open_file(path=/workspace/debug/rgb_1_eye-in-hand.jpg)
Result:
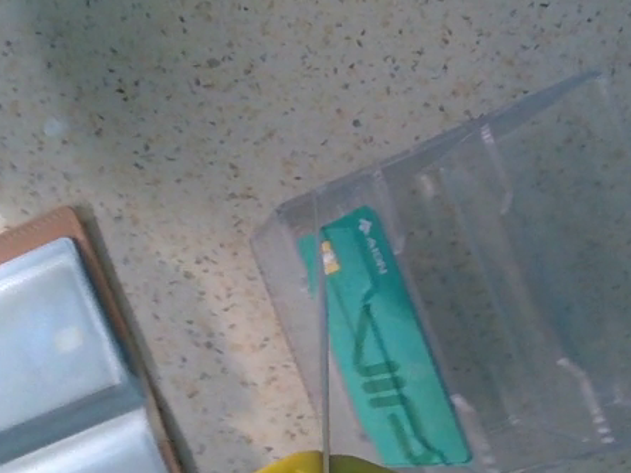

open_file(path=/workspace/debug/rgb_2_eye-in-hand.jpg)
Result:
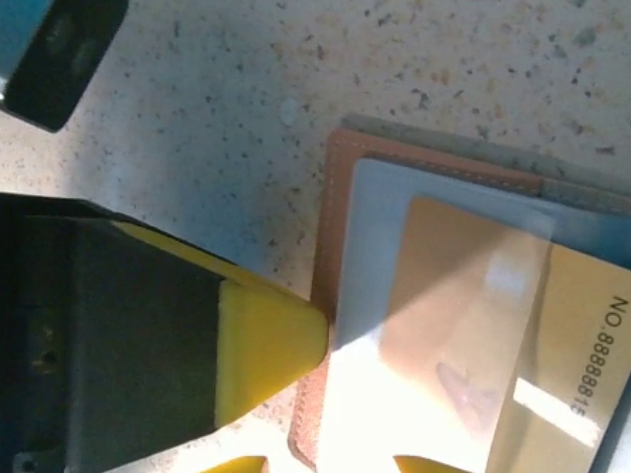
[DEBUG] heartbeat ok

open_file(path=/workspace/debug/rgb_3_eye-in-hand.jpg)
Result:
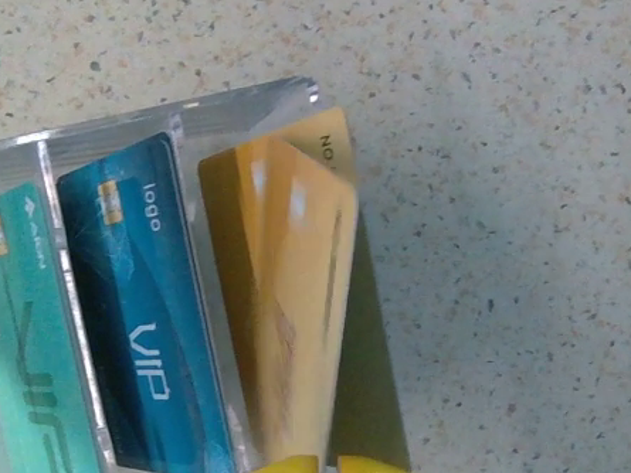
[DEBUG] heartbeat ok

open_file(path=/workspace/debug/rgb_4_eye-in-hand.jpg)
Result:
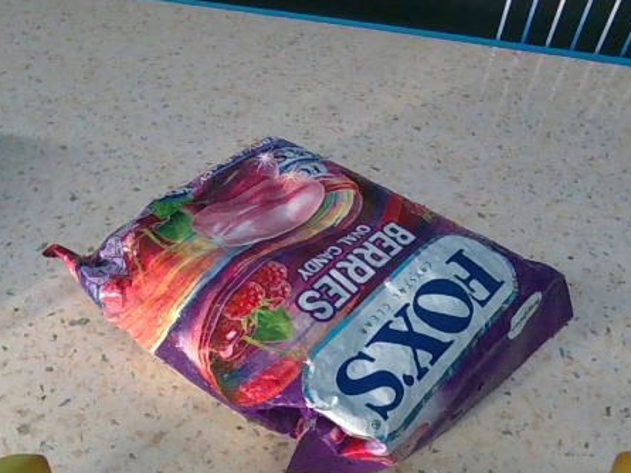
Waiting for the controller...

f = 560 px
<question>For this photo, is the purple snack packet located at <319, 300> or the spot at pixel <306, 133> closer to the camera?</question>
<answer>It's the purple snack packet located at <319, 300>.</answer>
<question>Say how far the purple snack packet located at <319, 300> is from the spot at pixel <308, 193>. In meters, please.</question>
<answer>About 0.055 meters, straight-line.</answer>
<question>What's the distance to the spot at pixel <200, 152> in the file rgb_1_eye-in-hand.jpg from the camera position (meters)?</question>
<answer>Looks like 0.226 meters.</answer>
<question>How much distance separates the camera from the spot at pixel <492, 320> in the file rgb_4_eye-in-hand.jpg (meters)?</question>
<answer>Depth: 0.180 meters.</answer>
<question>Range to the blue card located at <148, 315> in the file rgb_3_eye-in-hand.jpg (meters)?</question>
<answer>0.143 meters.</answer>
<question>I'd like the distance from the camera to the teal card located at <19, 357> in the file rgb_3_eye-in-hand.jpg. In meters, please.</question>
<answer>Depth: 0.155 meters.</answer>
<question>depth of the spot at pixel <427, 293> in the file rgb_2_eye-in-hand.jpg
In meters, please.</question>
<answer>I'd estimate 0.131 meters.</answer>
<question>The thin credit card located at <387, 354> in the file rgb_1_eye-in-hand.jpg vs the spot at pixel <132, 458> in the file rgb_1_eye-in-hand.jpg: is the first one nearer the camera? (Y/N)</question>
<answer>Y</answer>
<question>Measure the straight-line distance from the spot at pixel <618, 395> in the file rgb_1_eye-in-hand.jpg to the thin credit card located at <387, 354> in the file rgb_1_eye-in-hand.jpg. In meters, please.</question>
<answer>My estimate is 0.099 meters.</answer>
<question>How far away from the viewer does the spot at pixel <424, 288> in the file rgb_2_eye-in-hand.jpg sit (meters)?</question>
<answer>0.132 meters or so.</answer>
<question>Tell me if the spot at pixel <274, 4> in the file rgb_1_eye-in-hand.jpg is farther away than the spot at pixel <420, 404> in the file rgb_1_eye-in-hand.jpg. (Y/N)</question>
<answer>Y</answer>
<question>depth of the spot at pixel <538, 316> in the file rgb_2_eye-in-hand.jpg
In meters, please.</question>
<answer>0.109 meters or so.</answer>
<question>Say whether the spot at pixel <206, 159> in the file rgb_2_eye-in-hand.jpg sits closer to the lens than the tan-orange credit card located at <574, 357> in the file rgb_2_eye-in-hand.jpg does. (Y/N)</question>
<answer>N</answer>
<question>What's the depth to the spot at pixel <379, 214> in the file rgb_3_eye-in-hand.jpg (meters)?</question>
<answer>Approximately 0.196 meters.</answer>
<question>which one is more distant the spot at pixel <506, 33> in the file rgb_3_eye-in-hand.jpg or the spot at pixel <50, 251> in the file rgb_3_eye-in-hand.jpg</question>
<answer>the spot at pixel <506, 33> in the file rgb_3_eye-in-hand.jpg</answer>
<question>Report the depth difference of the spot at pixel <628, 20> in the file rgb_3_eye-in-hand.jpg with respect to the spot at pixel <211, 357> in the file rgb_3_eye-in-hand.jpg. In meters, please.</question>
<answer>The spot at pixel <628, 20> in the file rgb_3_eye-in-hand.jpg is farther by 0.077 meters.</answer>
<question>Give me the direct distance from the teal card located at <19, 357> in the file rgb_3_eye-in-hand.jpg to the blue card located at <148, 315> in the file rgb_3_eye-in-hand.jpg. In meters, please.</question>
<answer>Estimated: 0.045 meters.</answer>
